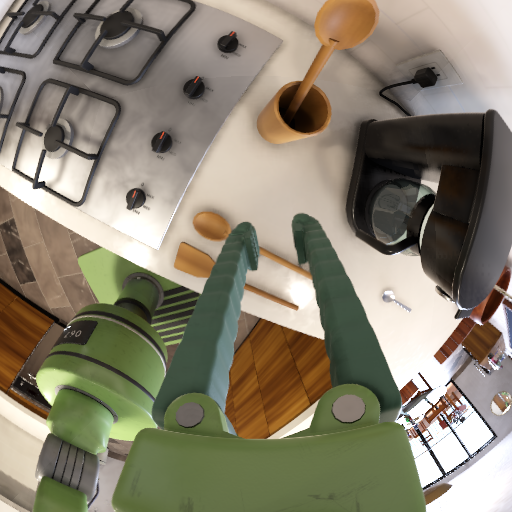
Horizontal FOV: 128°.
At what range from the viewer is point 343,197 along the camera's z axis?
0.423 meters

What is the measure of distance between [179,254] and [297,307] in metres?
0.275

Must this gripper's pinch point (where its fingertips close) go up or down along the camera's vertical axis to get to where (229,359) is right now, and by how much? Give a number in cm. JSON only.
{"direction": "down", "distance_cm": 6.9}

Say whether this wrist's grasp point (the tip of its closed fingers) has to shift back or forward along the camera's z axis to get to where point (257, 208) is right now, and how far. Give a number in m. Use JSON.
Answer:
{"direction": "forward", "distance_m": 0.175}

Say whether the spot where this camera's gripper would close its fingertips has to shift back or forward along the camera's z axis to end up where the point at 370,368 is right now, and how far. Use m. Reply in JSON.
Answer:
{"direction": "back", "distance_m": 0.171}

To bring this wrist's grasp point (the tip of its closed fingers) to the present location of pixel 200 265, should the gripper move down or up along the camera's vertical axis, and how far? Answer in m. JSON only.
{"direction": "down", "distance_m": 0.036}

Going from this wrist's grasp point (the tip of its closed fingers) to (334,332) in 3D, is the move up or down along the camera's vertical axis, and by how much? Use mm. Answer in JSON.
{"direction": "down", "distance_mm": 48}

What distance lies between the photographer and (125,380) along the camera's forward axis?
386 millimetres

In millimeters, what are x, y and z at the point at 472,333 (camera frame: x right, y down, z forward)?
(2695, 965, 1828)

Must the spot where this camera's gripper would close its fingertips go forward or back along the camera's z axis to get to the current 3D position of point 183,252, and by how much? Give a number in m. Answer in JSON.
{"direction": "forward", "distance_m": 0.178}

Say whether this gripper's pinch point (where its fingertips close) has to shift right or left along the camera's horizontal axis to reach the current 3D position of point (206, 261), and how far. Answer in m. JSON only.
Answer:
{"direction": "left", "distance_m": 0.113}

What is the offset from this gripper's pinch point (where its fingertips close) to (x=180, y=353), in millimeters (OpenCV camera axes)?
(-51, 58, -147)

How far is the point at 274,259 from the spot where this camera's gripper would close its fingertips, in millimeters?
208

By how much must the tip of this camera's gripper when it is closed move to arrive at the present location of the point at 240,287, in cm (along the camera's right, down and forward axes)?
(-3.1, 4.0, -7.3)

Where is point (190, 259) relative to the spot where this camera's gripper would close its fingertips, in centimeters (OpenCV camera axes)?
(-14.2, 2.5, 18.6)

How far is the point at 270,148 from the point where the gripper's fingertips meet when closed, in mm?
217

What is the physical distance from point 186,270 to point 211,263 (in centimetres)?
5.1

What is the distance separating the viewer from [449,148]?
0.183 m

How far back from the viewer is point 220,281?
0.138 meters

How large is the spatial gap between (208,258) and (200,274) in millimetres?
37
